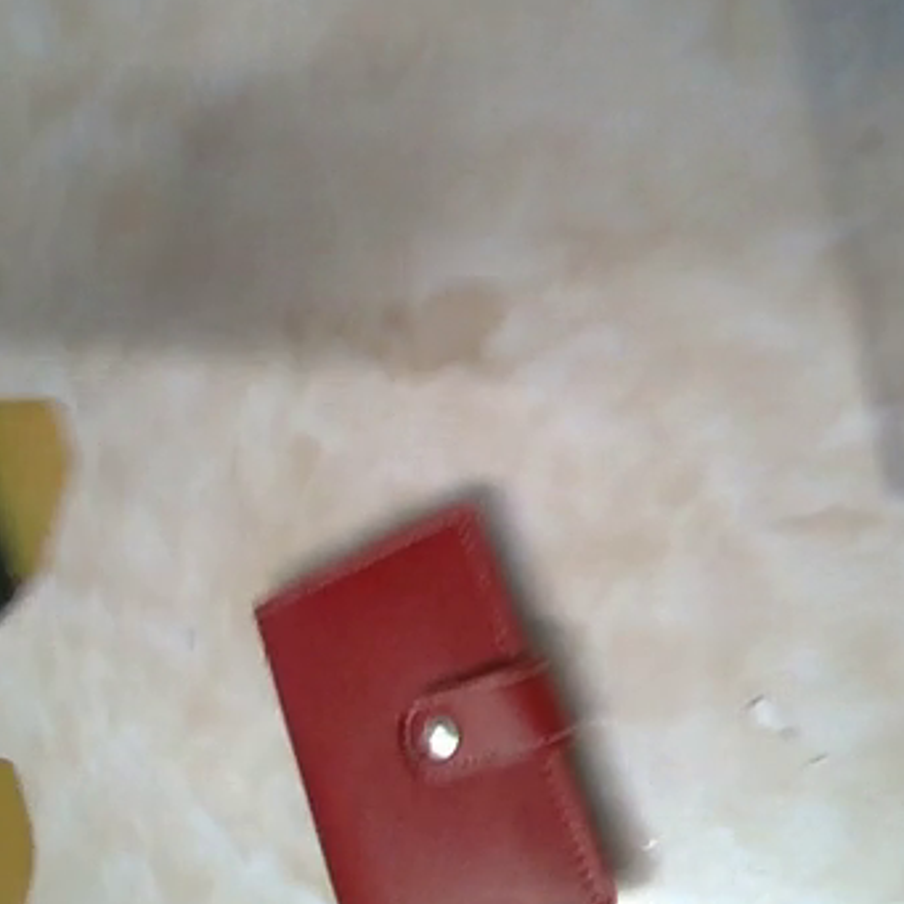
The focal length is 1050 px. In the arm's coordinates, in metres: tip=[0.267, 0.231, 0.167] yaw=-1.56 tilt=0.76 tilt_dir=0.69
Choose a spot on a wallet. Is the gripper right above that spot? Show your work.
Wallet: at (430, 727)
Going straight down, the gripper lands at: (849, 645)
Offset right in the image ≈ -0.097 m
Offset up in the image ≈ -0.023 m
Image right, in the arm's axes = (cos(yaw), sin(yaw)) = (cos(-1.56), sin(-1.56)) = (0.011, -1.000)
Image up, in the arm's axes = (-sin(yaw), cos(yaw)) = (1.000, 0.011)
Move = offset right * image right + offset up * image up = -0.097 * (0.011, -1.000) + (-0.023) * (1.000, 0.011) = (-0.024, 0.097) m
New position = tip + move = (0.267, 0.231) + (-0.024, 0.097) = (0.243, 0.328) m
Distance to move = sqrt((-0.024)^2 + 0.097^2) = 0.100 m
Lined up (within 0.02 m)? 0.100 >= 0.02, so no
